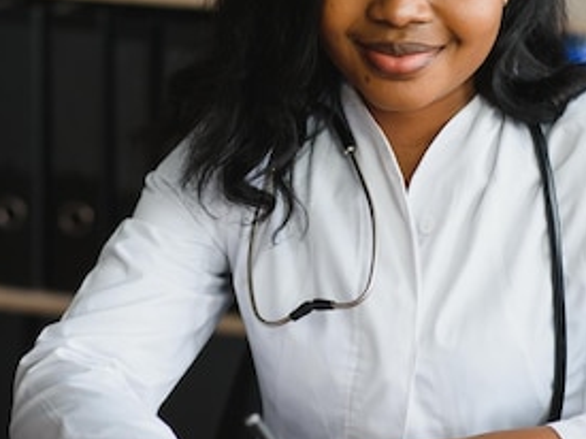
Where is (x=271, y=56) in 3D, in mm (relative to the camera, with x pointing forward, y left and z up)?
(1577, 18, 135)

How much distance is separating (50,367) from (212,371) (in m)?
1.41

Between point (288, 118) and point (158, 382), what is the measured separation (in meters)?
0.24

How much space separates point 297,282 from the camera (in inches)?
61.4

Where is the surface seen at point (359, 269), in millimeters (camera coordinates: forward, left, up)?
(1547, -54, -41)

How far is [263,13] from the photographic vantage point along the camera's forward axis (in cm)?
157

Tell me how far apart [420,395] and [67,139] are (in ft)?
3.38

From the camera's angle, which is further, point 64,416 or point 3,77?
point 3,77

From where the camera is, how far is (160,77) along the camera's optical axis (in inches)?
94.7

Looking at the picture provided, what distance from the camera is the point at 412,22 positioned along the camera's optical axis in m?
1.45

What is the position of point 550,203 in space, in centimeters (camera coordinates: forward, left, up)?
(155, -21, 1)

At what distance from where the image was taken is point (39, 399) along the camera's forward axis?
1405mm

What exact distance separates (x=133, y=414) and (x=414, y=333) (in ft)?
0.86

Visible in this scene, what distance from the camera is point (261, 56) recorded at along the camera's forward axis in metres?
1.59

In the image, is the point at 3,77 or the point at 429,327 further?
the point at 3,77

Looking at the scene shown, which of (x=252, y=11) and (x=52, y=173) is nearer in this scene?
(x=252, y=11)

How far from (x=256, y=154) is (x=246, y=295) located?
0.12m

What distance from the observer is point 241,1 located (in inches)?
62.4

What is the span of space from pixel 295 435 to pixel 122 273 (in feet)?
0.66

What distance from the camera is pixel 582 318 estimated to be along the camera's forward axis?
1.56 m

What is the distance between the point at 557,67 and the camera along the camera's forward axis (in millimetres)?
1619
